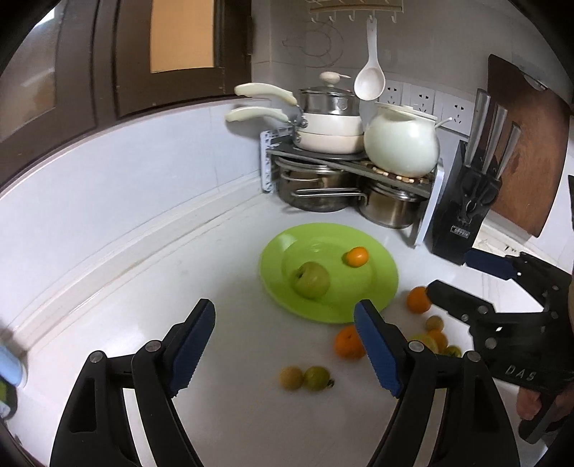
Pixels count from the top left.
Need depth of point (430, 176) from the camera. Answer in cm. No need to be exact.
37 cm
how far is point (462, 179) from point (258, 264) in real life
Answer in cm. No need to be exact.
38 cm
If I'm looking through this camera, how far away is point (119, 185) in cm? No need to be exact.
29 cm
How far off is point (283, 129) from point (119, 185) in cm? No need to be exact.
40 cm
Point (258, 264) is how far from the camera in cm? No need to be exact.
36 cm
